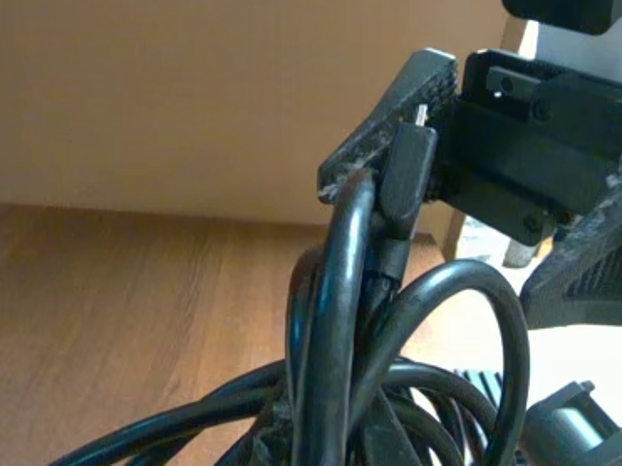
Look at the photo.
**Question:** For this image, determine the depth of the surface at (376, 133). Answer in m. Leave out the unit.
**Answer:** 0.200

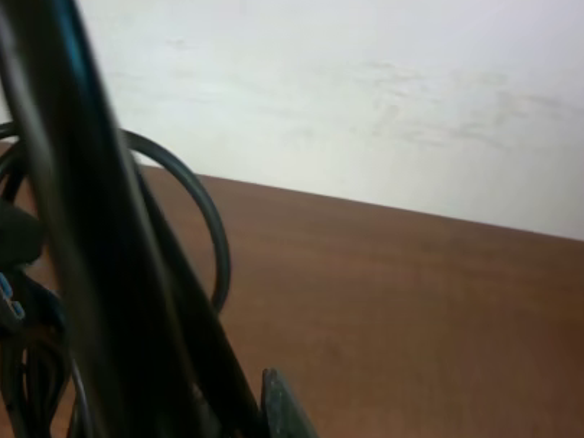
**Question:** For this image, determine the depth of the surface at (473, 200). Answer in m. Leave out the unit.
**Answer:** 0.666

